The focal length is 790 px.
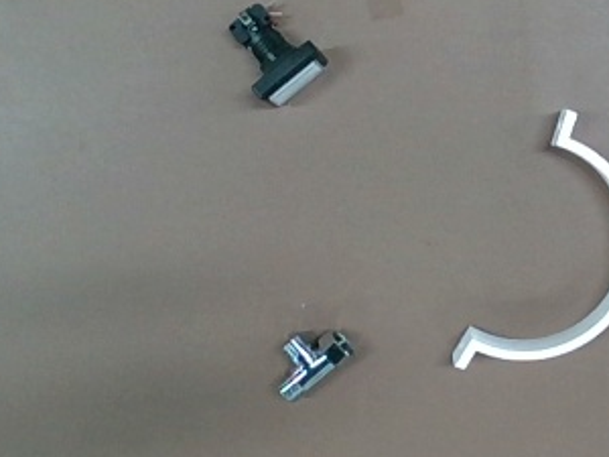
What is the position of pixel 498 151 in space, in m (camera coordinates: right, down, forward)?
(0.136, -0.054, 0.539)

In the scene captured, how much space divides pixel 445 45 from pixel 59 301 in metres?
0.33

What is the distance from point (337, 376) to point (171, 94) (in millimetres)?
233

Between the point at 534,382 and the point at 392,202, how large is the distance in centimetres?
16.8

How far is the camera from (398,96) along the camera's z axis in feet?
1.78

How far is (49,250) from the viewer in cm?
59.5

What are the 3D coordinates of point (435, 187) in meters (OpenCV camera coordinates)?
(0.093, -0.029, 0.549)

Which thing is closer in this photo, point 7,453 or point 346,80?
point 346,80

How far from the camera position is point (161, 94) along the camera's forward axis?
568mm

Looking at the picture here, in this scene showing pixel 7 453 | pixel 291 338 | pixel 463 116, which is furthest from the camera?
pixel 7 453

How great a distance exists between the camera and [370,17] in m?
0.54

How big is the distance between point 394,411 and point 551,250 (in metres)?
0.16

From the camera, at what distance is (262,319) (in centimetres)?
57.9

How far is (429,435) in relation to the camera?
1.881 ft

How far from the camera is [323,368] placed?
1.847 ft

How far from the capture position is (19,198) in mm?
593

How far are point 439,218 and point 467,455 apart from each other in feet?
0.58

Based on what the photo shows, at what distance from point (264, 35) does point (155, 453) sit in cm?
31.6

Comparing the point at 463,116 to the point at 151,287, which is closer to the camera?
the point at 463,116

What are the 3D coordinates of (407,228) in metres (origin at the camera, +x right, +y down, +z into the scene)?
(0.073, 0.000, 0.555)

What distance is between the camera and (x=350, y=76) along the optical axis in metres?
0.55

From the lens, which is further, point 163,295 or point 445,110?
point 163,295

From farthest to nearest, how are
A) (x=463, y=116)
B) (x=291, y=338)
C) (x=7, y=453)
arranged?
(x=7, y=453) > (x=291, y=338) > (x=463, y=116)
